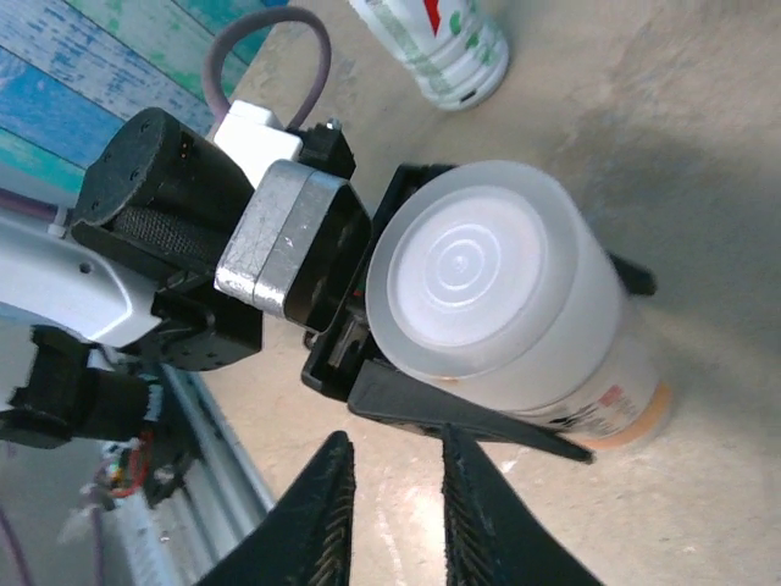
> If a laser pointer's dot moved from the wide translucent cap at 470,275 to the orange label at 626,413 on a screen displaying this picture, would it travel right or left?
right
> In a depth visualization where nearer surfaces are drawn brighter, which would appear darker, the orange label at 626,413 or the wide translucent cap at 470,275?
the orange label
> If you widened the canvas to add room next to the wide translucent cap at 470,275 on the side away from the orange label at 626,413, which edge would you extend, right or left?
left
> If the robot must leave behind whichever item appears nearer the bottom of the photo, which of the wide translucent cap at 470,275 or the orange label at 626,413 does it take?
the wide translucent cap
